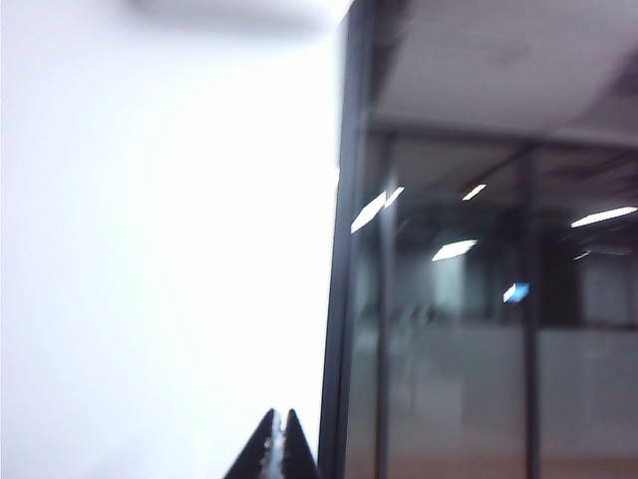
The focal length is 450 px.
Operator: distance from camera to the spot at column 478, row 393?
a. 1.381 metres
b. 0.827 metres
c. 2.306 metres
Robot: c. 2.306 metres
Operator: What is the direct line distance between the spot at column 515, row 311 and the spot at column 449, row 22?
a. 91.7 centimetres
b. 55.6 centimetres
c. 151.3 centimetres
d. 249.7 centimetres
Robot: c. 151.3 centimetres
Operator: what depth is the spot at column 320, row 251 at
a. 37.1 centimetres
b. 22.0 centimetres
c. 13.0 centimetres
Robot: a. 37.1 centimetres
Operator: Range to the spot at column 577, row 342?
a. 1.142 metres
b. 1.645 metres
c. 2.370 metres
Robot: c. 2.370 metres
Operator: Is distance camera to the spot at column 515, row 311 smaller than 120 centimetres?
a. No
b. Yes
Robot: a. No
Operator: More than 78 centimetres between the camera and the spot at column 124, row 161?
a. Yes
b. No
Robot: b. No
